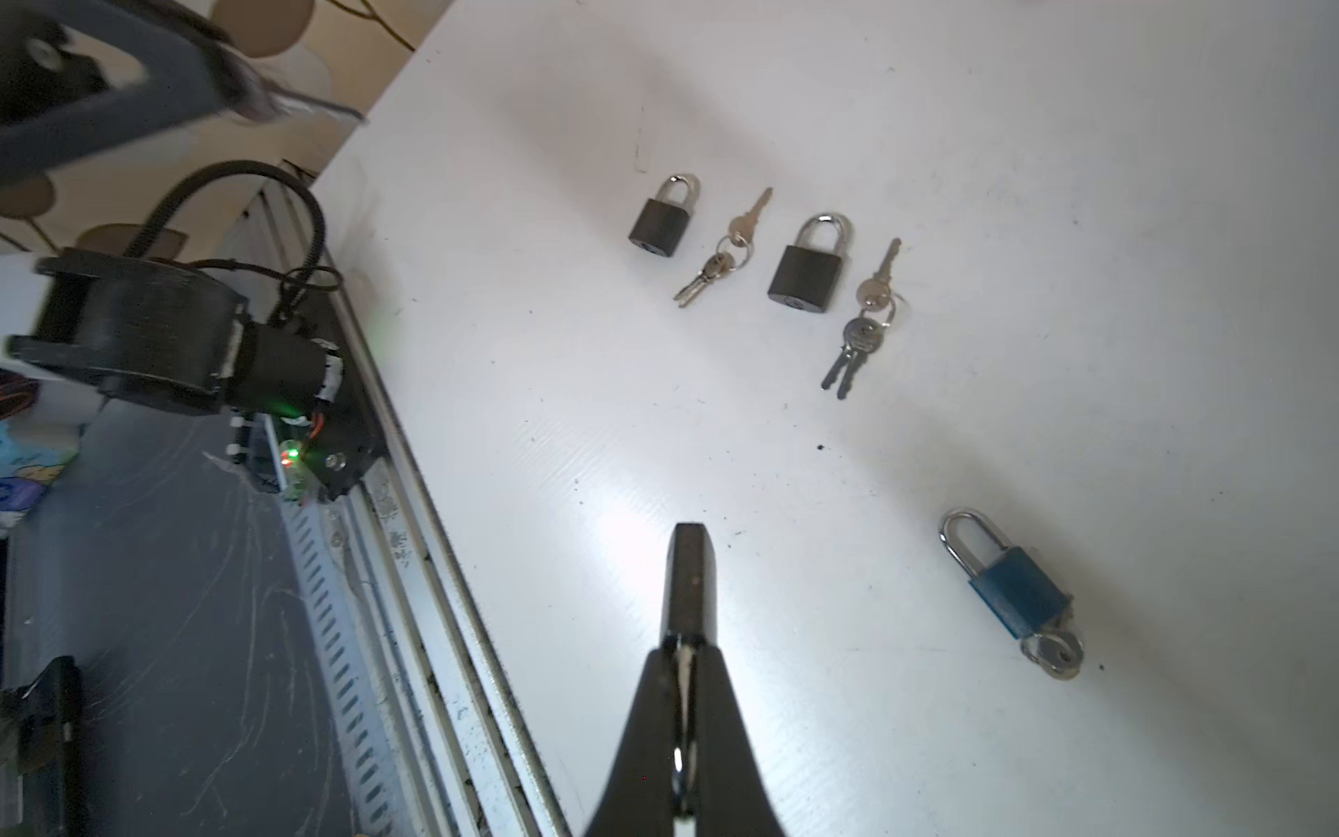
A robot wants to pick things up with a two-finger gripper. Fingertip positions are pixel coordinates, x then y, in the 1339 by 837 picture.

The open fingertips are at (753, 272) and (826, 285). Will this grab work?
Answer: No

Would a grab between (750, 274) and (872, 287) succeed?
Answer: Yes

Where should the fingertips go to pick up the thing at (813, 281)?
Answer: [[762, 272], [856, 296]]

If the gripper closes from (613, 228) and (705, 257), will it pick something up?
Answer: Yes

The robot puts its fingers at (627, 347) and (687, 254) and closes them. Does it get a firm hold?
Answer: No

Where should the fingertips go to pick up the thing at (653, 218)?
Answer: [[645, 272], [683, 194]]

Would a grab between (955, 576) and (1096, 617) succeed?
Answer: No

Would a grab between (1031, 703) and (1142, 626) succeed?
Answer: No

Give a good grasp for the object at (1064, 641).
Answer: [[973, 633], [1073, 557]]

